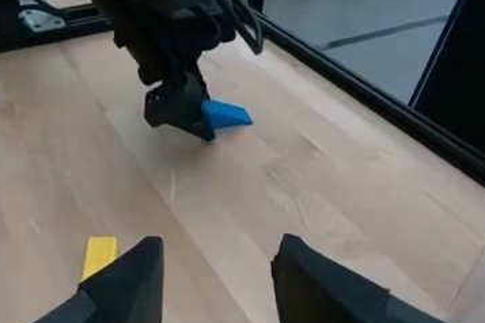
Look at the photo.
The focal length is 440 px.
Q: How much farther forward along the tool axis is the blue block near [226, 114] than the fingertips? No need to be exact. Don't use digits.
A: Forty centimetres
